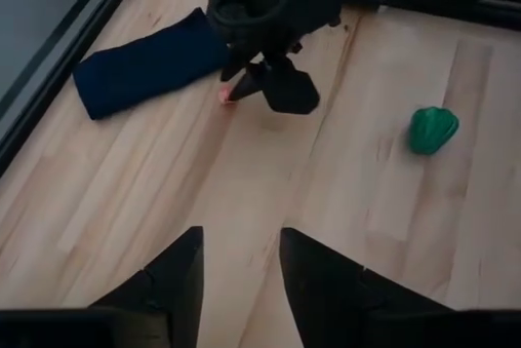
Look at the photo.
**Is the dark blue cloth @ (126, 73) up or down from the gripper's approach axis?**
up

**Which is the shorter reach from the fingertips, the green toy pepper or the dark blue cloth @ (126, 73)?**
the green toy pepper

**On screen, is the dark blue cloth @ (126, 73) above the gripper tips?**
yes

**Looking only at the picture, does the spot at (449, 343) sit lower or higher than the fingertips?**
lower

